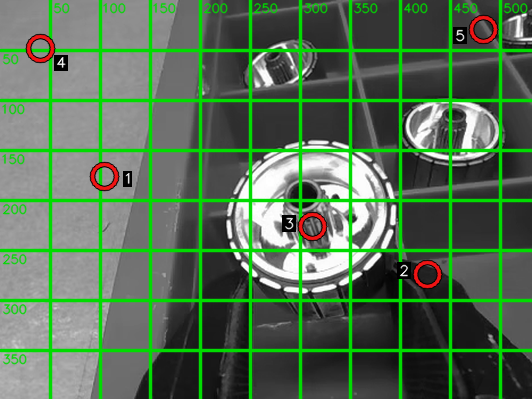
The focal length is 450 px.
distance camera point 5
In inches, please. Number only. 6.4
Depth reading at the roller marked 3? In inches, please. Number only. 3.8
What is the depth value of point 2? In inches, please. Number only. 3.6
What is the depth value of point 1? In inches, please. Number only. 7.7
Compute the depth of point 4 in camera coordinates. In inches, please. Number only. 10.7
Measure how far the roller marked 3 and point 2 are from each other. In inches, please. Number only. 1.0
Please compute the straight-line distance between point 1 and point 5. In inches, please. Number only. 6.3
